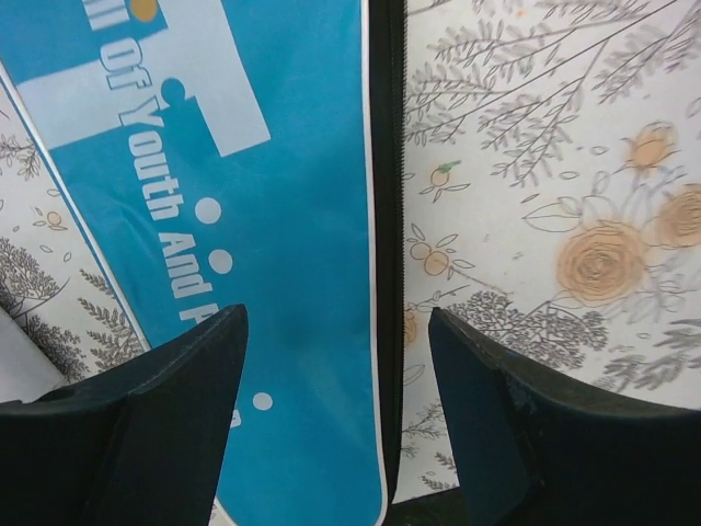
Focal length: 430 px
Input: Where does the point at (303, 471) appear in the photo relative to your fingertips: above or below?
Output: below
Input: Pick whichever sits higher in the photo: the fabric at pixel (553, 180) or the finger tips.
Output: the fabric at pixel (553, 180)
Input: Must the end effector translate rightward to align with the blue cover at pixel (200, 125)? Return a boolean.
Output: false
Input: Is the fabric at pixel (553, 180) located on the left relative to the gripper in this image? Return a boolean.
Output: false
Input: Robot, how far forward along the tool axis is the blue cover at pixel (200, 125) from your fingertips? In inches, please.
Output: 3.3 in
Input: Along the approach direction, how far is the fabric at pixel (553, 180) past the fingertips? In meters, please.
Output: 0.072 m
